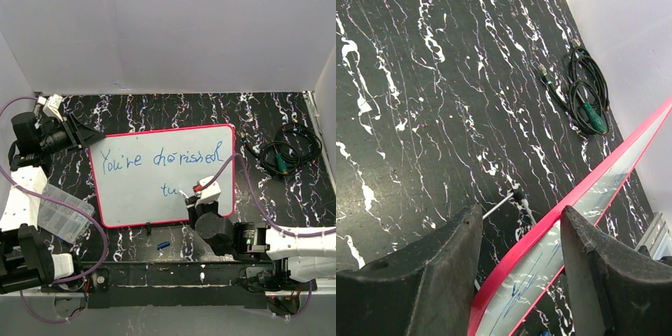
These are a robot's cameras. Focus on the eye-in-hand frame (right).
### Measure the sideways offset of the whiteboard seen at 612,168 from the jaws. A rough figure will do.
6 centimetres right

